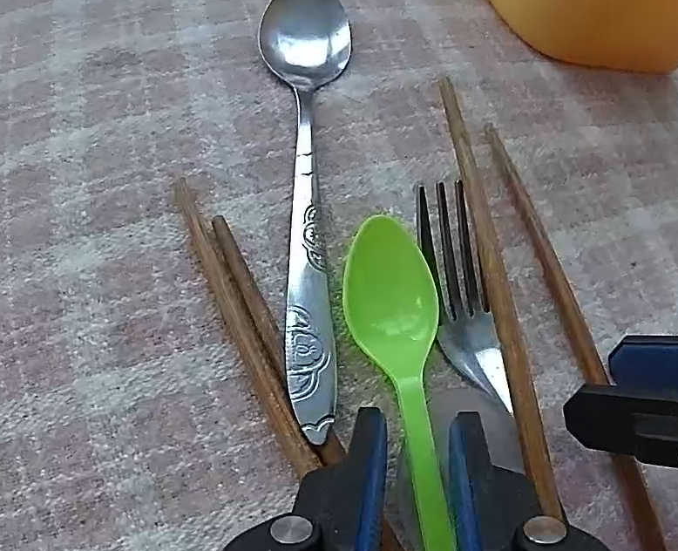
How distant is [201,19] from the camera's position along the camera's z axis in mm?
183

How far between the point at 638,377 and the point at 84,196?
17.2 centimetres

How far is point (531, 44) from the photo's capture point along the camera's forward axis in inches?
8.35

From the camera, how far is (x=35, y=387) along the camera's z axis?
0.393ft

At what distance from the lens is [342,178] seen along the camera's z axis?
163 millimetres

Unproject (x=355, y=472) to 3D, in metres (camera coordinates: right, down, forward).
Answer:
(0.002, 0.036, 0.094)

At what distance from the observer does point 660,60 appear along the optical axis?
21.8 centimetres

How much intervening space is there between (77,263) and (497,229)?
0.415 ft

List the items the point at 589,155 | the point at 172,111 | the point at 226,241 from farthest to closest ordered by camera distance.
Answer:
the point at 589,155
the point at 172,111
the point at 226,241

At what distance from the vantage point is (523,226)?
0.169 metres

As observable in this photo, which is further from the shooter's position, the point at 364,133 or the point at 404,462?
the point at 364,133

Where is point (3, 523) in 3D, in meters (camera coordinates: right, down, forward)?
(-0.085, 0.059, 0.103)

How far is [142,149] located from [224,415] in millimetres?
84

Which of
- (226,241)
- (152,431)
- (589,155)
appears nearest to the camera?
(152,431)

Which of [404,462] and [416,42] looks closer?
[404,462]

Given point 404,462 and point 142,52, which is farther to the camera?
point 142,52

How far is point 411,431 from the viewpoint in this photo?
0.121 metres

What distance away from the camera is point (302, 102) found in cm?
17.0

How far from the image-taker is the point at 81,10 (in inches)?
6.95

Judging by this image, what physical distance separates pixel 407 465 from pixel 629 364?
0.244 ft

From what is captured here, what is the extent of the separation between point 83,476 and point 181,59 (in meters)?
0.136

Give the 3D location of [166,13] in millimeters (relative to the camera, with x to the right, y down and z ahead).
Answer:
(-69, -100, 182)

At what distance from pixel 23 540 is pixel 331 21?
0.189 m
